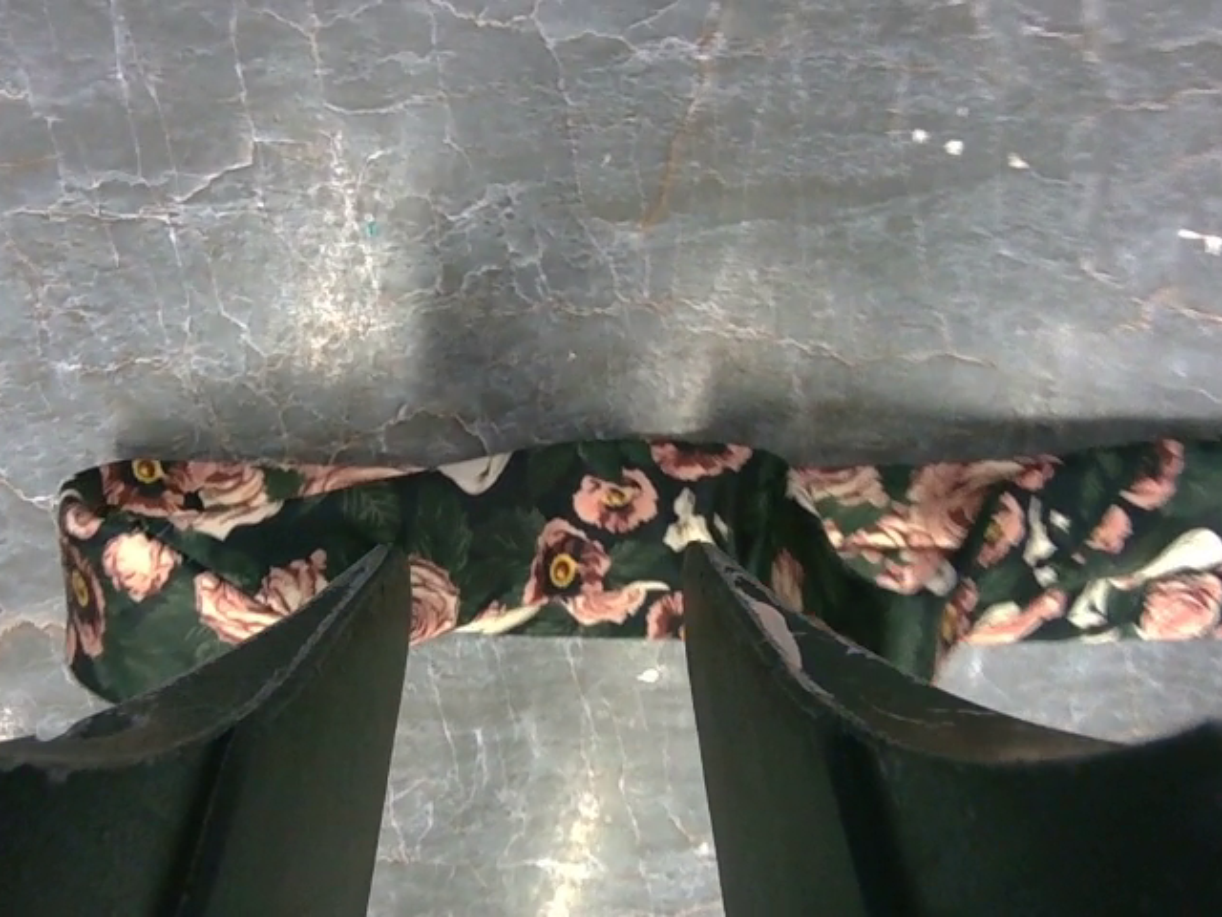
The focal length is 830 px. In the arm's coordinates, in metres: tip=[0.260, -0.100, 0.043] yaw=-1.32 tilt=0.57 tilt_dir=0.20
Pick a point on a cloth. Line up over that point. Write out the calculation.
Cloth: pixel (1167, 539)
Where the gripper would land: (539, 511)
Gap right in the picture ≈ 0.138 m
Gap up in the picture ≈ -0.009 m
Picture right, in the arm's axes = (cos(yaw), sin(yaw)) = (cos(-1.32), sin(-1.32)) = (0.248, -0.969)
Picture up, in the arm's axes = (-sin(yaw), cos(yaw)) = (0.969, 0.248)
Move = gap right · picture right + gap up · picture up = 0.138 · (0.248, -0.969) + (-0.009) · (0.969, 0.248) = (0.026, -0.136) m
Goal = tip + move = (0.260, -0.100) + (0.026, -0.136) = (0.286, -0.236) m
Length of the move = √(0.026² + (-0.136)²) = 0.138 m
Lined up before the move (within 0.02 m)? 0.138 ≥ 0.02, so no
